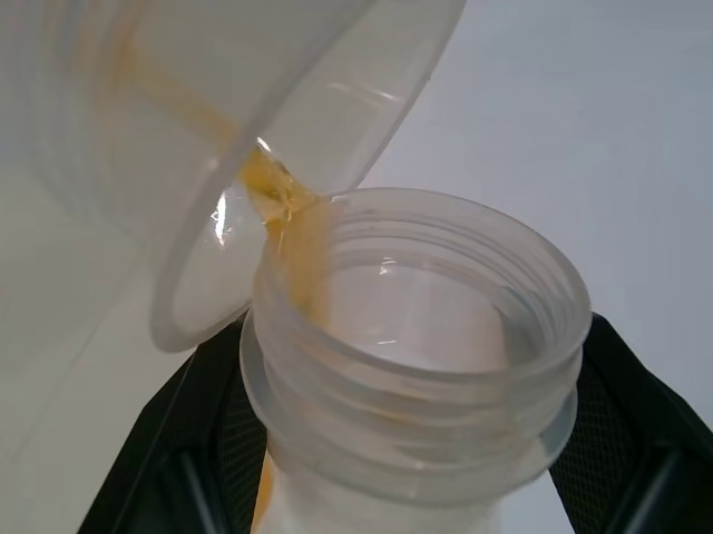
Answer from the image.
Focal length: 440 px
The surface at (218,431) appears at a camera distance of 2.5 inches.
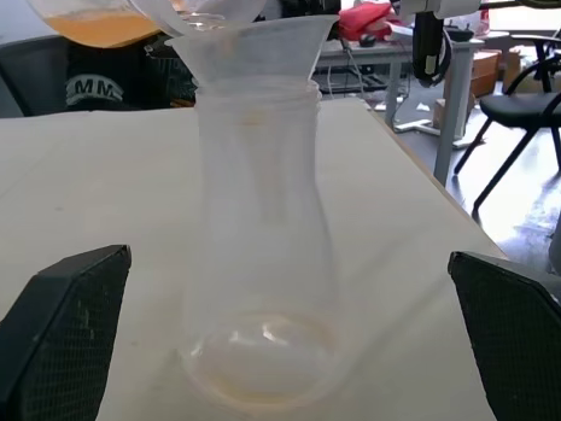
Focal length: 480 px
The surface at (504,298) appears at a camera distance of 3.3 inches.
